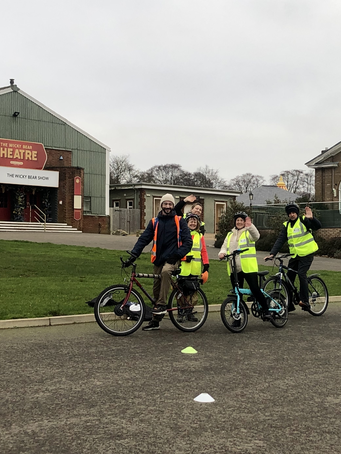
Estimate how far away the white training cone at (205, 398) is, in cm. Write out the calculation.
Endpoints: (193, 399), (214, 399)
Actual size ≈ 18.0 cm
Size in the image = 214 - 193 = 21 px
Focal length ≈ 650 px
Depth = focal length × actual size / size in the image = 650 × 18.0 / 21 = 557.1 cm
